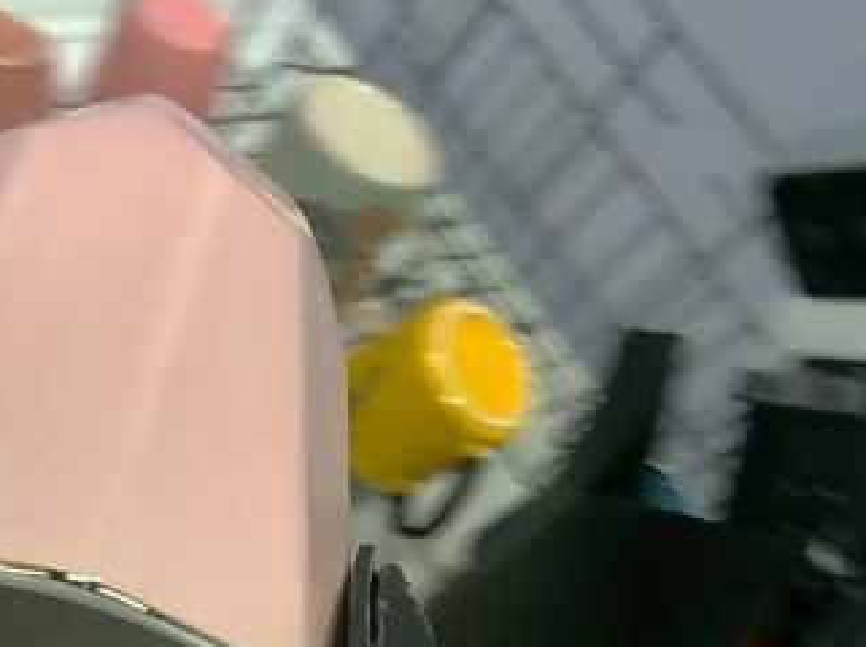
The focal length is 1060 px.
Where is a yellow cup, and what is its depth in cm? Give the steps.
Location: (441, 386)
Edge pixels: (368, 342), (484, 458)
Apparent size = √((484 − 368)² + (458 − 342)²) = 164 px
Real size ≈ 8.7 cm
Distance from the camera = focal length × real size / apparent size = 1060 × 8.7 / 164 = 56.2 cm
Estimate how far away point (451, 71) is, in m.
0.877
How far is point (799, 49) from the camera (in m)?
0.705
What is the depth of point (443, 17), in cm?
86.9
